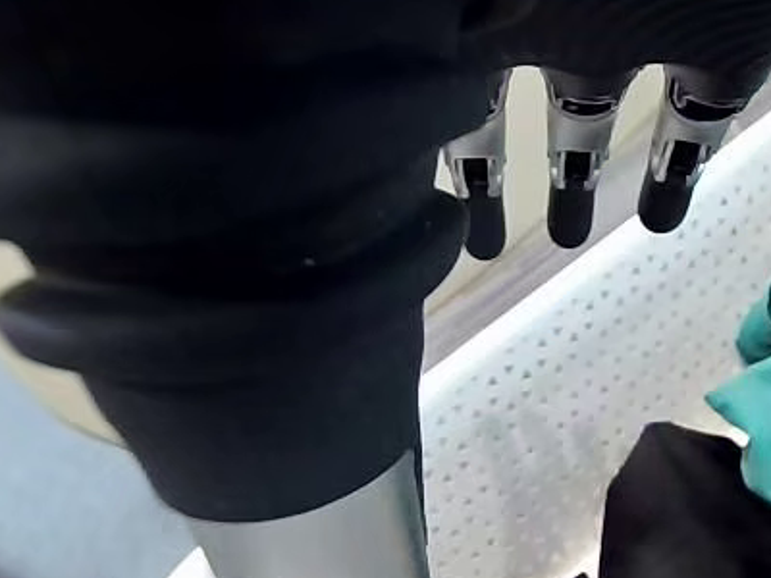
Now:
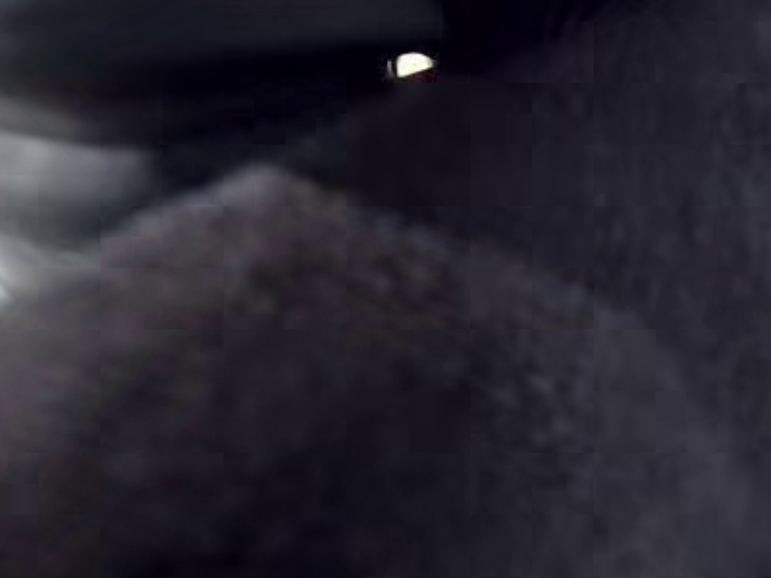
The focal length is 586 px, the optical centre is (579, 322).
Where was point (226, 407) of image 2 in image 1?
on the gripper
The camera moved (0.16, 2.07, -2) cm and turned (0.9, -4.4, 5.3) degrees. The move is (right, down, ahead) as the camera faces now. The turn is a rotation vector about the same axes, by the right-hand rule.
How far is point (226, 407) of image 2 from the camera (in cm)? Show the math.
Same point in image 1: it moves with the camera, so can't triangulate
Depth ≈ 5.4 cm
